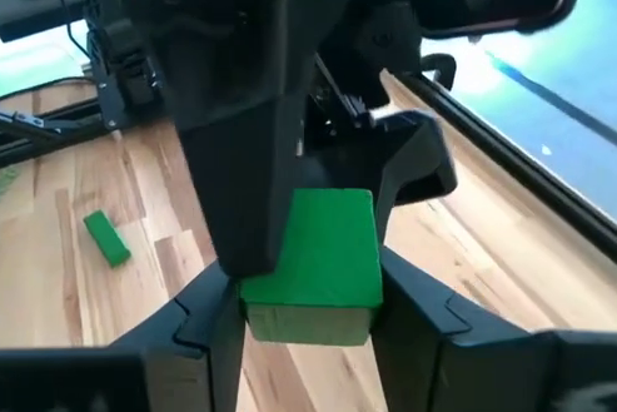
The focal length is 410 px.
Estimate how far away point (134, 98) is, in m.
0.576
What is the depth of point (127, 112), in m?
0.579
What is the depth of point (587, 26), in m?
2.225
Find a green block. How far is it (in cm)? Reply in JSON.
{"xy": [313, 303], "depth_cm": 8.5}
